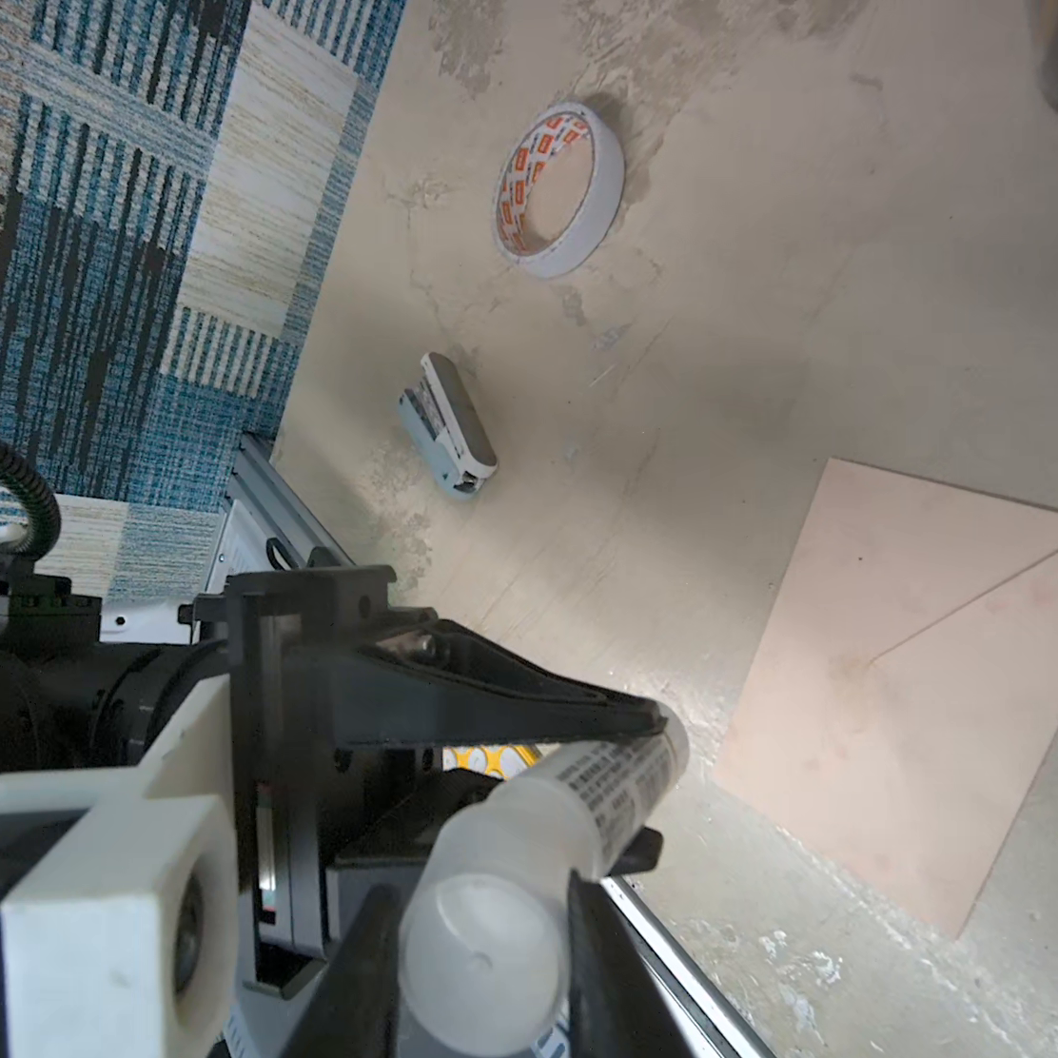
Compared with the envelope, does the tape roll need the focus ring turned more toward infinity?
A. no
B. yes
B

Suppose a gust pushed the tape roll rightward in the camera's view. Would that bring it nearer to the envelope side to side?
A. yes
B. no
A

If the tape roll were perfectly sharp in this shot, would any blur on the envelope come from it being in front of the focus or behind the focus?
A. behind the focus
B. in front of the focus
B

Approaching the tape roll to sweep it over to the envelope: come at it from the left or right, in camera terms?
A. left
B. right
A

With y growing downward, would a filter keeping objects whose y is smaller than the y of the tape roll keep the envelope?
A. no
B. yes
A

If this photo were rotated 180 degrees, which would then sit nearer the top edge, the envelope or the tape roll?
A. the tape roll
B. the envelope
B

